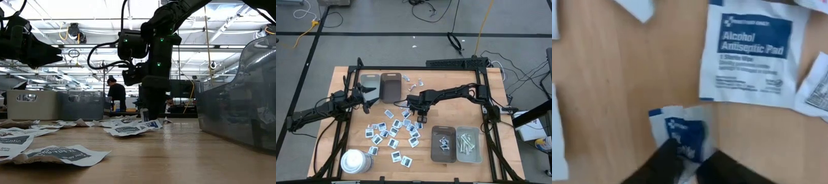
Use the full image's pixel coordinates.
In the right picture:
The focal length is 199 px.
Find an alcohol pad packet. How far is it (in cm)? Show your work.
Position in the image: (755, 52)
Endpoints: (704, 46), (799, 58)
Size in pixels = √((799 - 704)² + (58 - 46)²) = 96 px
Actual size ≈ 4.5 cm
Depth = focal length × actual size / size in pixels = 199 × 4.5 / 96 = 9.3 cm
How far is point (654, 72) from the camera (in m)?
0.09
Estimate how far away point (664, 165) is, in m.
0.07
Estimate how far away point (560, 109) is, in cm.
9.3
